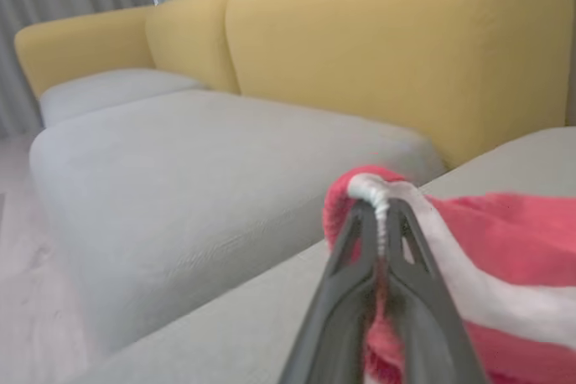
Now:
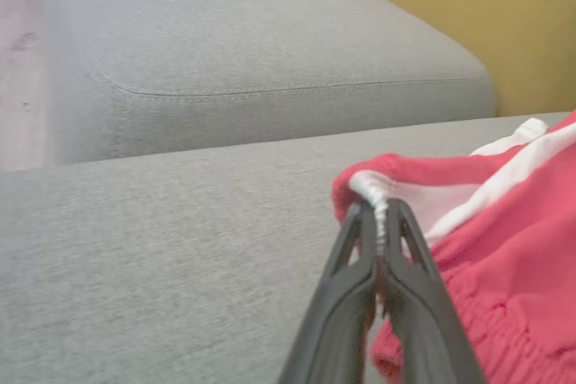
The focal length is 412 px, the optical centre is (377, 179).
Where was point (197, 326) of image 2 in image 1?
out of view
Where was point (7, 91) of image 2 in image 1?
[37, 306]
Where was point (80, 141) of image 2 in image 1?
[119, 328]
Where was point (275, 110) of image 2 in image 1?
[259, 245]
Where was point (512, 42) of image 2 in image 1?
[433, 108]
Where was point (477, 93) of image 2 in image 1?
[420, 160]
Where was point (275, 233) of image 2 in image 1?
[271, 345]
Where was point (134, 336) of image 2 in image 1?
out of view
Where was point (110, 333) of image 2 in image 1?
out of view
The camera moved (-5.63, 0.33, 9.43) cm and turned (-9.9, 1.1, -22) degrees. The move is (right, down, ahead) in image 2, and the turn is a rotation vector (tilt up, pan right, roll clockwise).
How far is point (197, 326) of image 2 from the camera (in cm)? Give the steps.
Same point in image 1: out of view, so can't triangulate
Estimated depth: about 14.3 cm
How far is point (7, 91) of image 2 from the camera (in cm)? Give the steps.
Same point in image 1: (37, 306)
Lens distortion: too large to triangulate
Estimated depth: about 88.1 cm
